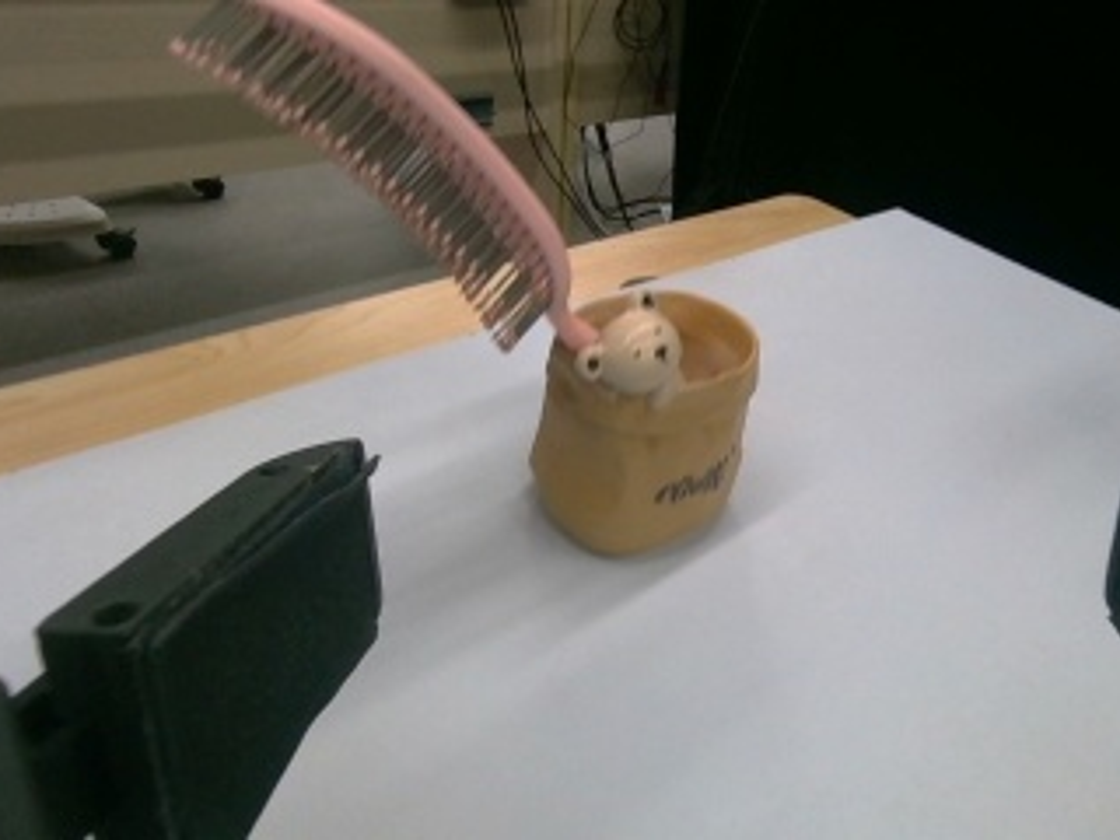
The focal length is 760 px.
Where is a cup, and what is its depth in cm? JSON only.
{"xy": [649, 456], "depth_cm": 26.5}
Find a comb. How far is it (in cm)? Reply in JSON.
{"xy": [390, 152], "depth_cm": 19.3}
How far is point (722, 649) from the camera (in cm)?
26.7
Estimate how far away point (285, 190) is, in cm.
194.9
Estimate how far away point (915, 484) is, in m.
0.352
